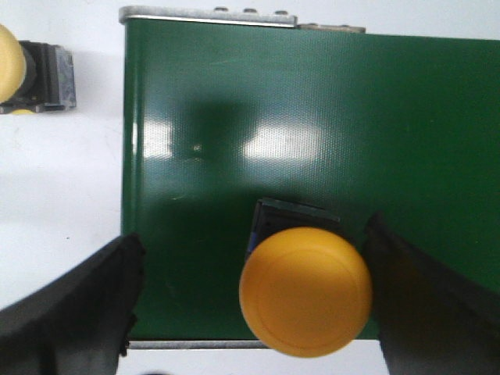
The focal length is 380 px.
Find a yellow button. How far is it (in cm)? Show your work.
Location: (306, 283)
Edge pixels: (239, 292), (371, 292)
Size in the image = 371 - 239 = 132 px
Real size ≈ 3.9 cm
Distance = focal length * real size / size in the image = 380 * 3.9 / 132 = 11.2 cm
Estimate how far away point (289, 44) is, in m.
0.178
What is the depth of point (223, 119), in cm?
18.0
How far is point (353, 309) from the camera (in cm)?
11.2
